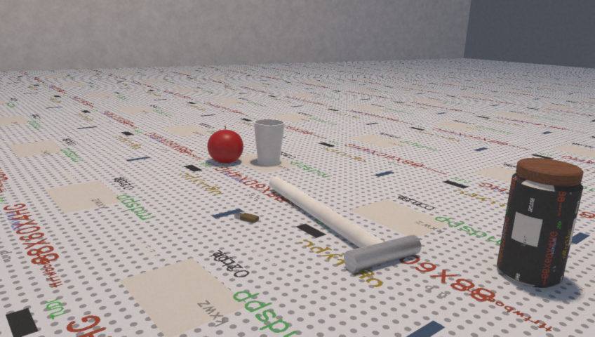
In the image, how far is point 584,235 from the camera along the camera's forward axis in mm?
724

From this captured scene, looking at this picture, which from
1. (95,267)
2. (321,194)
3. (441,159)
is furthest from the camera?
(441,159)

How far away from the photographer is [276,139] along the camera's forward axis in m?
1.009

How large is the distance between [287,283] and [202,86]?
1.879m

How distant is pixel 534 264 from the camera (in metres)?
0.558

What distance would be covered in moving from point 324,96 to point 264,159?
1.120 m

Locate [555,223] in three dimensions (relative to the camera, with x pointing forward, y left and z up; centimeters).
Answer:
(53.9, -29.9, -6.4)

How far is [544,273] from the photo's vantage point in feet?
1.831

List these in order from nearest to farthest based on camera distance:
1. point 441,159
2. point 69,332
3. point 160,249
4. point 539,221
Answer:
point 69,332, point 539,221, point 160,249, point 441,159

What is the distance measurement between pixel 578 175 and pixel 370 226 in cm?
29.9

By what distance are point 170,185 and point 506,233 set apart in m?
0.589

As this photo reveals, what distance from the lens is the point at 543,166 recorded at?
1.821ft

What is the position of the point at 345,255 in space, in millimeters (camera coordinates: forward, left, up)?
(599, -62, -112)

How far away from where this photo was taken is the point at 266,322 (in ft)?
1.596

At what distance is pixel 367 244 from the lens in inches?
24.76

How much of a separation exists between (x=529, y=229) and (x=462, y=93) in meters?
1.917

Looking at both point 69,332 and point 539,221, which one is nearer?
point 69,332

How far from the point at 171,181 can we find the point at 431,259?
517 mm

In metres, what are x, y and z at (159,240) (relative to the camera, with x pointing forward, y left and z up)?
(0.661, 0.196, -0.102)

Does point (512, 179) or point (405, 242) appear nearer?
point (512, 179)

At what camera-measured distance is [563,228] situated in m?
0.542

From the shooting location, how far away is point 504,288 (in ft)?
1.855
